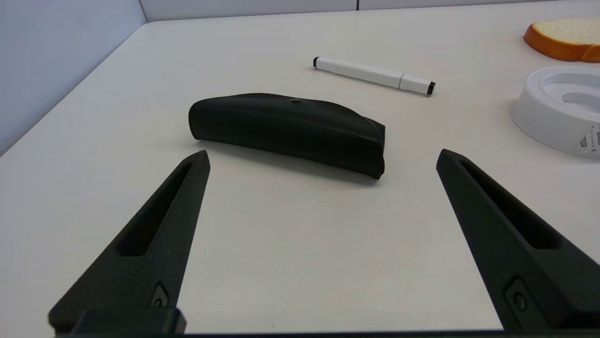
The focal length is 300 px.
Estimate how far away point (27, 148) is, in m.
0.31
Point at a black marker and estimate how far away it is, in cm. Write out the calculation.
Position in the image: (374, 75)
Endpoints: (313, 61), (434, 89)
Size in the image = √((434 - 313)² + (89 - 61)²) = 124 px
Physical size ≈ 15.7 cm
Distance = focal length × physical size / size in the image = 300 × 15.7 / 124 = 38.0 cm
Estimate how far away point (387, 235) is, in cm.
21.0
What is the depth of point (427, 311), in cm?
17.1
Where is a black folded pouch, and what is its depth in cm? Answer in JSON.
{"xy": [288, 130], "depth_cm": 25.3}
